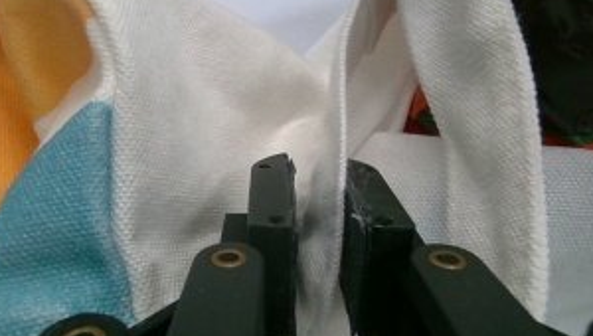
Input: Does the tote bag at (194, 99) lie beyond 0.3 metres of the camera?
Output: No
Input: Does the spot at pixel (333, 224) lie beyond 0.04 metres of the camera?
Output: Yes
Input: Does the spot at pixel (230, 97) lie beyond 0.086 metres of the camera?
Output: Yes
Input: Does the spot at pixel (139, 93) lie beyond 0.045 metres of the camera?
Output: Yes
